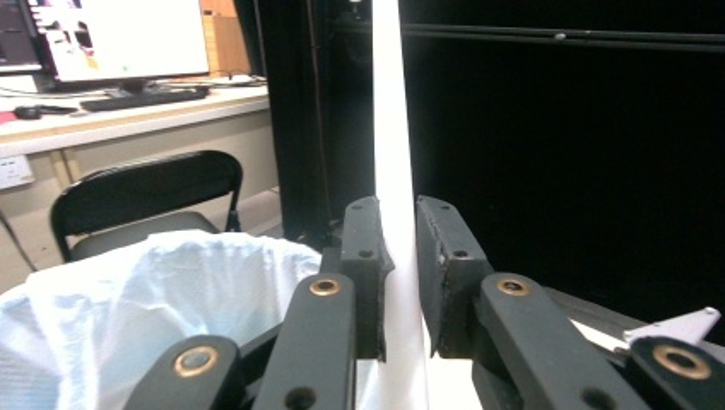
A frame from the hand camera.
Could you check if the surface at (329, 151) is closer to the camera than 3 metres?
yes
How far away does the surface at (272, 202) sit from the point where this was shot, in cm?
about 203.7 centimetres
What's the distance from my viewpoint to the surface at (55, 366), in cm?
about 21.4 centimetres
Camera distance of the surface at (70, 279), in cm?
about 21.1 centimetres
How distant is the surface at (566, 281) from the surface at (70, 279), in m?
about 1.480 metres
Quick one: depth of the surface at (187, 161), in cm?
about 91.6 centimetres
